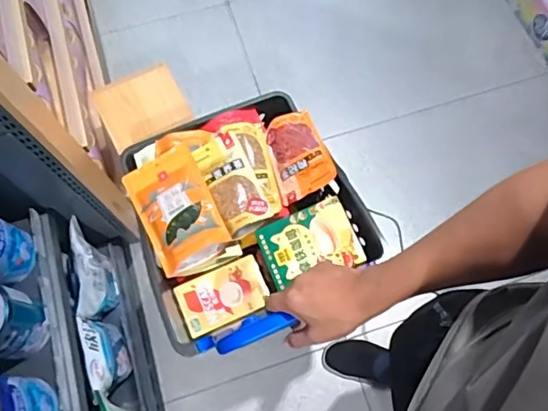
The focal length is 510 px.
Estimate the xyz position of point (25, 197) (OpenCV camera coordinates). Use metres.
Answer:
(-0.482, -0.015, 1.021)

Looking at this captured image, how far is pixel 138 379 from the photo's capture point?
123.1 cm

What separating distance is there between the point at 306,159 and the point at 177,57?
925 mm

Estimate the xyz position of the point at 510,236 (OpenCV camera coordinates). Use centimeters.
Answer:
(21.3, 2.8, 44.5)

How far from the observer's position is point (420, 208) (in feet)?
5.055

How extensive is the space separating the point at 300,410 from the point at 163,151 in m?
0.787

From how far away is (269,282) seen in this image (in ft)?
3.091

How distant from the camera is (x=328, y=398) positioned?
4.427 feet

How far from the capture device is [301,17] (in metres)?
1.711

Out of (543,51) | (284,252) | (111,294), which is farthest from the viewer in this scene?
(543,51)

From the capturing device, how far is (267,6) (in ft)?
5.483

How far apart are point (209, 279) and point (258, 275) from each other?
0.090m

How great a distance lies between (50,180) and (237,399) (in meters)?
0.734

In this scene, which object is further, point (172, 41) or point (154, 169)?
point (172, 41)

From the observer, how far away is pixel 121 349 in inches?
47.89

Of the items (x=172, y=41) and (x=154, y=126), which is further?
(x=172, y=41)

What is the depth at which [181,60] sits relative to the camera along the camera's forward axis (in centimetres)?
172.1

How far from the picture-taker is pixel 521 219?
0.434 m

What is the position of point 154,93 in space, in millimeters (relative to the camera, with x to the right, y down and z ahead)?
(-282, -264, 1217)

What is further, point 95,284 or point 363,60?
point 363,60

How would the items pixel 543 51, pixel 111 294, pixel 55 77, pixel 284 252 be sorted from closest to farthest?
1. pixel 284 252
2. pixel 55 77
3. pixel 111 294
4. pixel 543 51

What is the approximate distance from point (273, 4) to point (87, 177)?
950mm

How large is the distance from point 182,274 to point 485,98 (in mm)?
1220
